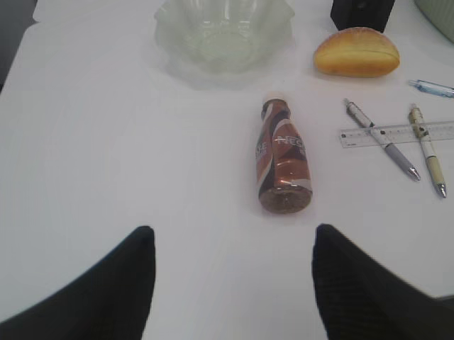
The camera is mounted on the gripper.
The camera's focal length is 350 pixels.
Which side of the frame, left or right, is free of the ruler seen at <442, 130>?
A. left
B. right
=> A
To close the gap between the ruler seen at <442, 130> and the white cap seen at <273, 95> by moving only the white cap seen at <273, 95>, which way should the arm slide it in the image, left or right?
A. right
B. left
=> A
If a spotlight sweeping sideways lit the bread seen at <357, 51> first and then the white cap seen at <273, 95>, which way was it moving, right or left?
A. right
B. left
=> B
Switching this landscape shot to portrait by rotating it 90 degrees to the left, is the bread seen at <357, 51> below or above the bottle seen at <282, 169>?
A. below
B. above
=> B
